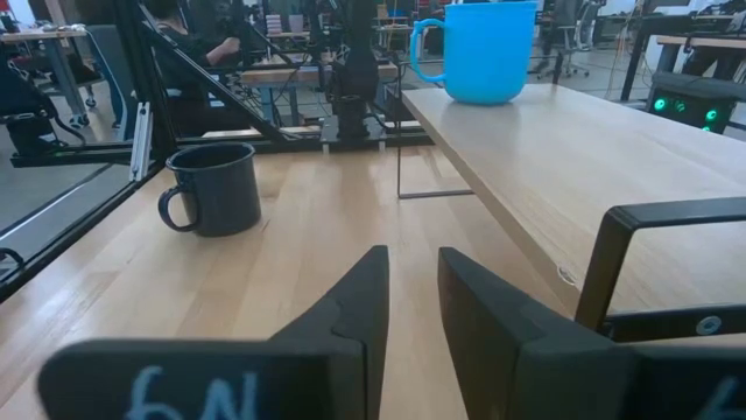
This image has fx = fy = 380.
<question>how far do I still have to push forward to be even with the black mug located at 234,208
Measure in metres.</question>
<answer>0.330</answer>
<question>How long is a straight line from the fingertips to the blue mug located at 487,28, in metres?</question>
<answer>0.323</answer>
<question>The black mug located at 234,208 sits on which side of the fingers, left or right?</question>
<answer>left</answer>
